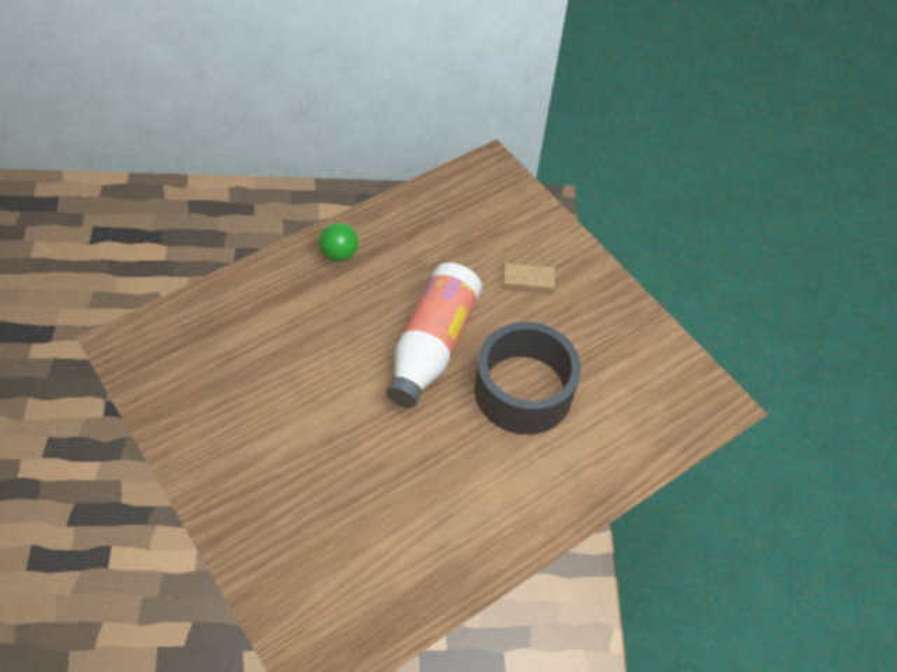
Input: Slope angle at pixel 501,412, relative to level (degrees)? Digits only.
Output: 90
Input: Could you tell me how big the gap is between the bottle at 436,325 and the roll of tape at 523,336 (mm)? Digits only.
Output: 26
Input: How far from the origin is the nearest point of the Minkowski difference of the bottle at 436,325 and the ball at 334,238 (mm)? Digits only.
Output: 84
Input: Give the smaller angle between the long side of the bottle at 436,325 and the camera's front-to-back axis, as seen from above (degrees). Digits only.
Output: 17
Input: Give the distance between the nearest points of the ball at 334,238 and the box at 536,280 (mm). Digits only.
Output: 148
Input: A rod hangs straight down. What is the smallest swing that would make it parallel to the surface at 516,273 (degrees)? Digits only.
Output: 90
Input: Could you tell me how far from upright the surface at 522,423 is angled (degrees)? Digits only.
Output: 0
